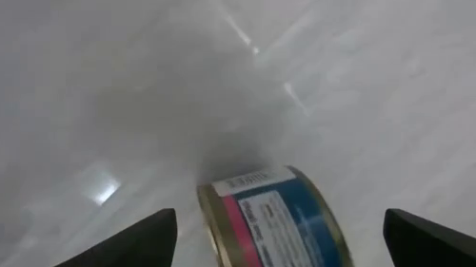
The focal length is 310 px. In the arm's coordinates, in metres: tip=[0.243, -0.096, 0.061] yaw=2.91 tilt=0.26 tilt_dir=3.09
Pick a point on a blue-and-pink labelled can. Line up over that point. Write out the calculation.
Blue-and-pink labelled can: at (277, 246)
Where the gripper would land: (277, 217)
Error right in the picture ≈ -0.002 m
Error up in the picture ≈ -0.008 m
Picture right, in the arm's axes = (cos(yaw), sin(yaw)) = (cos(2.91), sin(2.91)) = (-0.973, 0.230)
Picture up, in the arm's axes = (-sin(yaw), cos(yaw)) = (-0.230, -0.973)
Move = error right × picture right + error up × picture up = -0.002 × (-0.973, 0.230) + (-0.008) × (-0.230, -0.973) = (0.004, 0.007) m
Target = tip + move = (0.243, -0.096) + (0.004, 0.007) = (0.247, -0.089) m
Length of the move = √(0.004² + 0.007²) = 0.008 m
Lined up before the move (within 0.02 m)? 0.008 < 0.02, so yes
